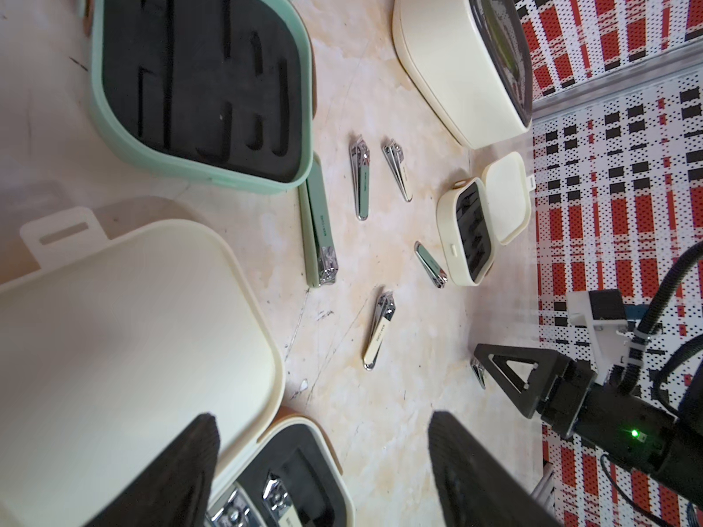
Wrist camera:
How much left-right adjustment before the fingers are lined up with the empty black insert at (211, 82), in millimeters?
Left: 54 mm
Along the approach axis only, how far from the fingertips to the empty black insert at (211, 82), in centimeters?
10.6 cm
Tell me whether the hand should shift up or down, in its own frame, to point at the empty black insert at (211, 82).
Up
